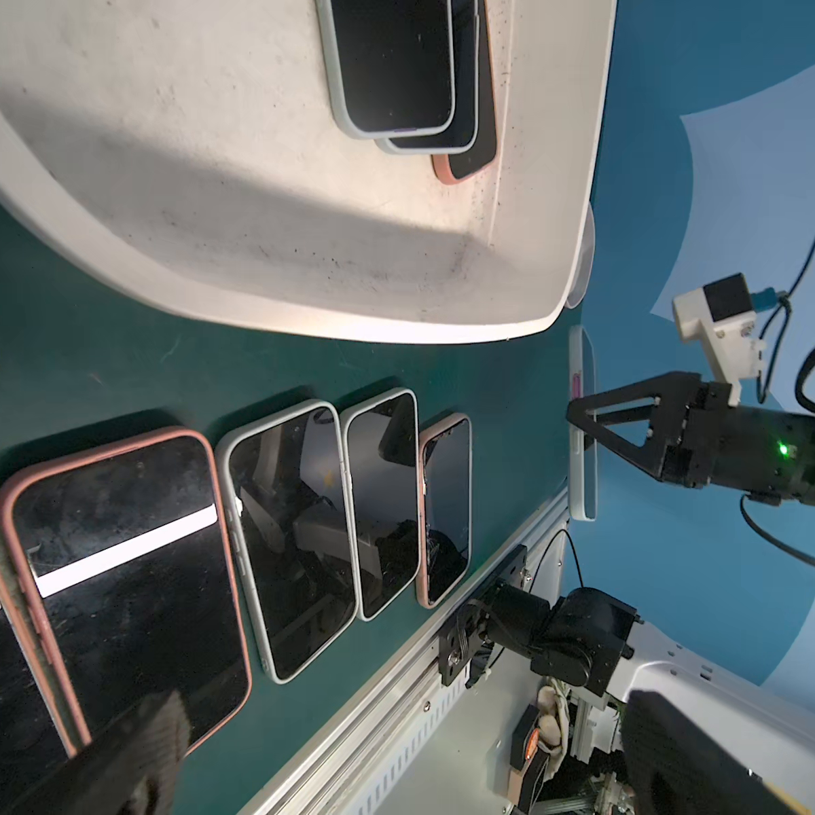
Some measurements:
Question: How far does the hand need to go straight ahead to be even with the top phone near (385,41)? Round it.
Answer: 0.22 m

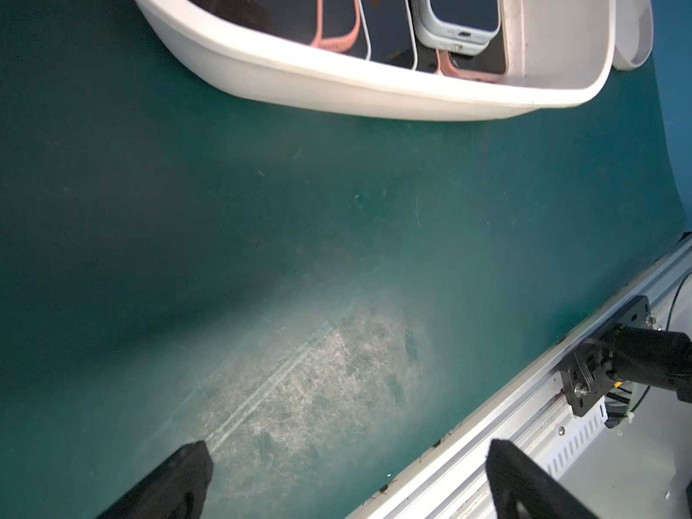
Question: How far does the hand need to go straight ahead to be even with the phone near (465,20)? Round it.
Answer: 0.22 m

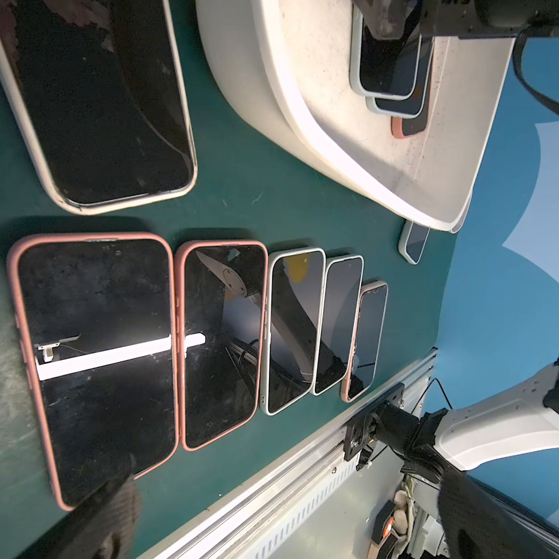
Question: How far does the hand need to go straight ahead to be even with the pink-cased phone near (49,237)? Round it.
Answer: 0.08 m

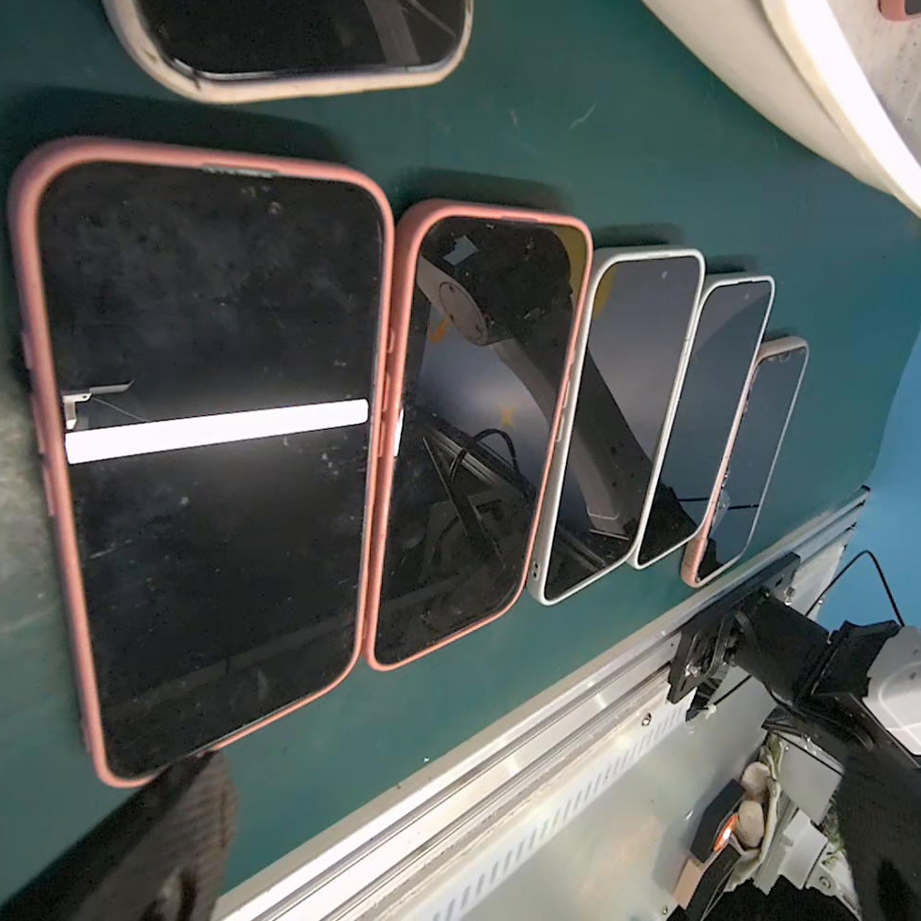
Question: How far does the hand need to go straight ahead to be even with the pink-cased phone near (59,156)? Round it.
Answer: 0.05 m

